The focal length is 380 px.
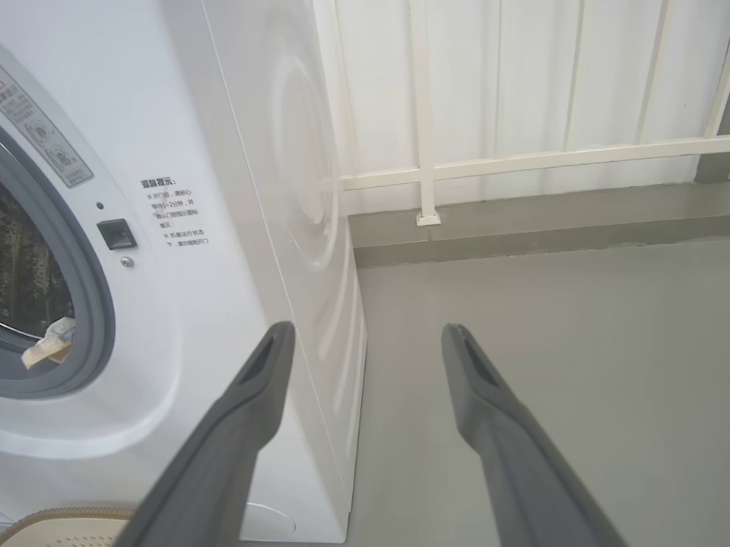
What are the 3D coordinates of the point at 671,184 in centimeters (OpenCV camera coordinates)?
(91.7, -26.5, 113.6)

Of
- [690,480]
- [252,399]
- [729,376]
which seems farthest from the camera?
[729,376]

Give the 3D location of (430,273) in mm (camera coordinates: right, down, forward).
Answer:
(179, 1, 1045)

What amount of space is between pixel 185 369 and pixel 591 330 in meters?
0.74

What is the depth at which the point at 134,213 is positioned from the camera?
9.17 inches

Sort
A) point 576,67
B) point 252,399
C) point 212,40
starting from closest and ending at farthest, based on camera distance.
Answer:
point 252,399 → point 212,40 → point 576,67

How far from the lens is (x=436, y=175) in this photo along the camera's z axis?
1102mm

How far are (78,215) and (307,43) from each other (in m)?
0.35

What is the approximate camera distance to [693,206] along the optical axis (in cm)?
99.1

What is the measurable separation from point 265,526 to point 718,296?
3.132ft

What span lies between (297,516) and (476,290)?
2.221ft

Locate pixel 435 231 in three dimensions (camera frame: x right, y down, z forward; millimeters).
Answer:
(204, -121, 1109)

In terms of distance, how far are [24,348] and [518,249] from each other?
1.04 metres

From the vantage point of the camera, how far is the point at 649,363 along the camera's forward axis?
0.64 metres

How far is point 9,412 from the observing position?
38.2 cm

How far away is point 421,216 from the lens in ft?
3.86

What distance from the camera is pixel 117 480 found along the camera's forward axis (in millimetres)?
393

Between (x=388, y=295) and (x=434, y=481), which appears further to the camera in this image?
(x=388, y=295)

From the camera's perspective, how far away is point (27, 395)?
0.36 meters

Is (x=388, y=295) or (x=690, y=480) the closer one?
(x=690, y=480)

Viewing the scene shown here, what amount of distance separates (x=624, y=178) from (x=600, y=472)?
0.98 metres

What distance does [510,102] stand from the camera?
1035 millimetres

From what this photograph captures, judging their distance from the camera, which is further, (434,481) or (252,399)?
(434,481)
